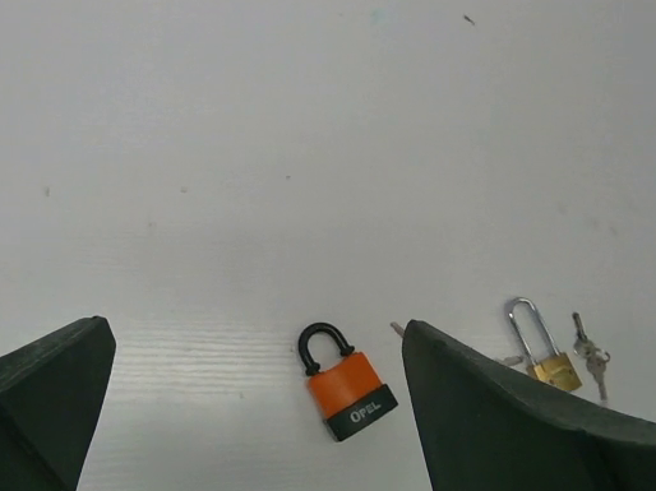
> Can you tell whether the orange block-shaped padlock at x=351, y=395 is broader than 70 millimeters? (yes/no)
No.
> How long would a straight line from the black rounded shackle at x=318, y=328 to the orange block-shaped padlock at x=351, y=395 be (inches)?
1.9
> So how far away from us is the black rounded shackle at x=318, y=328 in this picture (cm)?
33.5
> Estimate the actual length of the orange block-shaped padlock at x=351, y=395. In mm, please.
72
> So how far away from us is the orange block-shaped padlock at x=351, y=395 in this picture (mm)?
312
